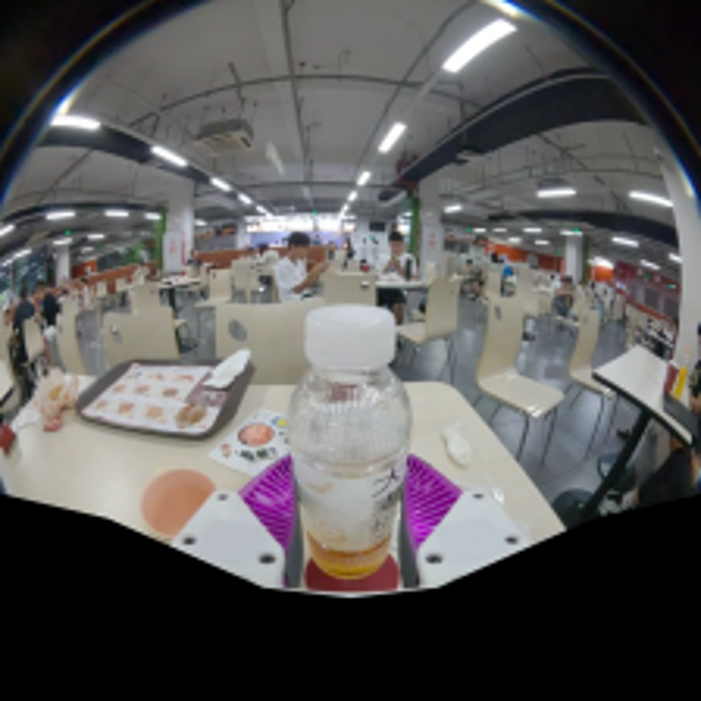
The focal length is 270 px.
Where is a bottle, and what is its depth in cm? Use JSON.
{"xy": [348, 414], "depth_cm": 9.4}
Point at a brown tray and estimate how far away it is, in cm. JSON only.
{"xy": [236, 389], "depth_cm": 46.9}
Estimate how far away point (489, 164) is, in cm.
450.8
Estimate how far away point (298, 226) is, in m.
7.325
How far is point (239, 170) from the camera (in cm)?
541.7
